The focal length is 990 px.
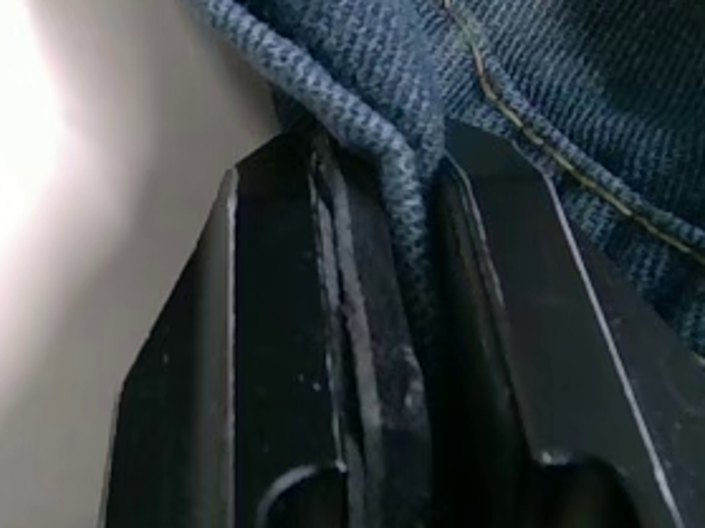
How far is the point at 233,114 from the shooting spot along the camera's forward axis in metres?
0.095

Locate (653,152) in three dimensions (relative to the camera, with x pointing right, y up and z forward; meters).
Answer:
(0.029, 0.011, 0.098)

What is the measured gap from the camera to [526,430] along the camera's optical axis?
2.38 inches

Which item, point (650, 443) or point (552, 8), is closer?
point (650, 443)

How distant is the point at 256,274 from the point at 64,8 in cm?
3.9

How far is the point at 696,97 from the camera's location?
0.099 metres

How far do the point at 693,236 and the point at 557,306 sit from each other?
0.027 meters

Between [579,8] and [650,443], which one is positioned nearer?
[650,443]

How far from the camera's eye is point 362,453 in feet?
0.220

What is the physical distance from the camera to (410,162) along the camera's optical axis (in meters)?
0.074

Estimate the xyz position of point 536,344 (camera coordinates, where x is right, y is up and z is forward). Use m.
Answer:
(0.011, -0.005, 0.064)

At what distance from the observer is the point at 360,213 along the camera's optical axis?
72 millimetres

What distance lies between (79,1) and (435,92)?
0.117ft

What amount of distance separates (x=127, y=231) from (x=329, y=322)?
34 millimetres

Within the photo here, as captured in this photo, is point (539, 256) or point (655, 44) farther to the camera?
point (655, 44)

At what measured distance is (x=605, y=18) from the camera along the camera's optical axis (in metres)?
0.104

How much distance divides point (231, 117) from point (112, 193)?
0.014 meters

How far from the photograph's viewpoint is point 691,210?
0.092m

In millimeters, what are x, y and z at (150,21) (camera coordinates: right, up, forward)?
(-19, 23, 92)

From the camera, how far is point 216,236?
0.231 feet
